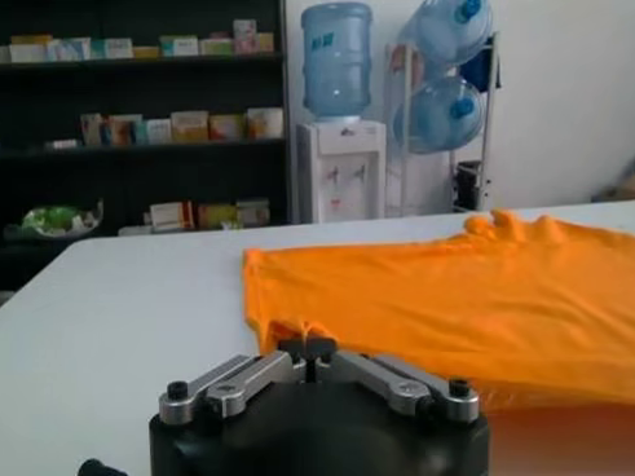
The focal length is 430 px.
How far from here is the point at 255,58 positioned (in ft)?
5.344

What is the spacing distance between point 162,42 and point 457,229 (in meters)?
1.433

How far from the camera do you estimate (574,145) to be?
2.228 meters

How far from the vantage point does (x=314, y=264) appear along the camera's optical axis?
55.3 centimetres

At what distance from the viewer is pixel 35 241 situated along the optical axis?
165.1 centimetres

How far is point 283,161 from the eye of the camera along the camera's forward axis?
188.4 cm

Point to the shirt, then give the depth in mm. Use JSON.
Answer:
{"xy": [488, 304], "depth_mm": 448}

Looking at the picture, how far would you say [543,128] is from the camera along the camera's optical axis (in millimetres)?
2168

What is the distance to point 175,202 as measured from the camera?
1907 millimetres

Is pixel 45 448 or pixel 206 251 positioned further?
pixel 206 251

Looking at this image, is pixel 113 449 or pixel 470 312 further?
pixel 470 312

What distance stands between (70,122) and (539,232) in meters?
1.843

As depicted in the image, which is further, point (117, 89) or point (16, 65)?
point (117, 89)

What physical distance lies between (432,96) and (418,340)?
4.894 ft

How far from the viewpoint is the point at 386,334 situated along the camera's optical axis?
0.397 metres

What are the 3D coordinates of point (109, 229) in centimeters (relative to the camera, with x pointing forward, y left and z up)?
(183.2, 93.4, 3.8)

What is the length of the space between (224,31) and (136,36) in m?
0.356

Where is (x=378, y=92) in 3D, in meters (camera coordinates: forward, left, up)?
(1.898, -0.264, 0.639)
